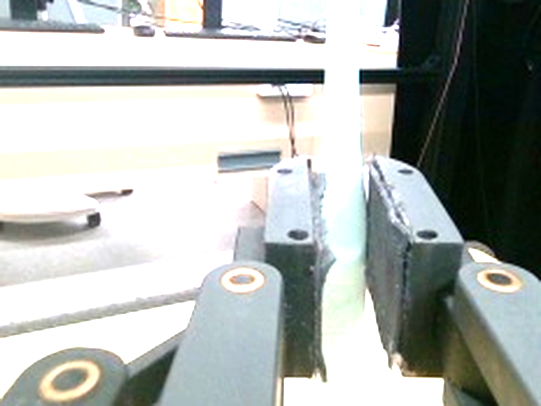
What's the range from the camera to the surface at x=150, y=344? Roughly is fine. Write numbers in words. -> forty centimetres
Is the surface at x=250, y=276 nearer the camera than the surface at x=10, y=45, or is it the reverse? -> the surface at x=250, y=276
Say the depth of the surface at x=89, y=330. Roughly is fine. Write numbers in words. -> forty-two centimetres
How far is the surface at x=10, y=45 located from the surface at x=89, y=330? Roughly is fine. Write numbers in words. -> one hundred centimetres
